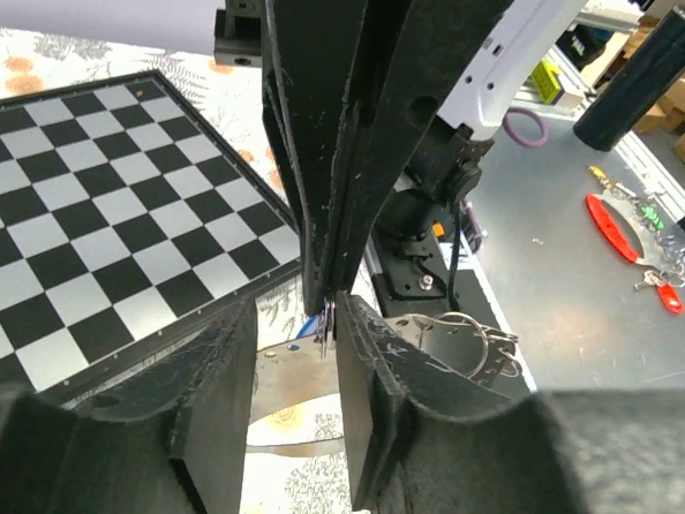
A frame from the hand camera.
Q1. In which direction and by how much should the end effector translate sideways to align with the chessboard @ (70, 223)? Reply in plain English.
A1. 192mm to the left to line up with the chessboard.

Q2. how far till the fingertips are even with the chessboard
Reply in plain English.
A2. 197mm forward.

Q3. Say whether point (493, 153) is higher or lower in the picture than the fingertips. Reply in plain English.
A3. In the picture, point (493, 153) appears higher than the fingertips.

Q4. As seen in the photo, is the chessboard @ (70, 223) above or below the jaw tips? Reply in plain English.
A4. In the photo, the chessboard @ (70, 223) is above the jaw tips.

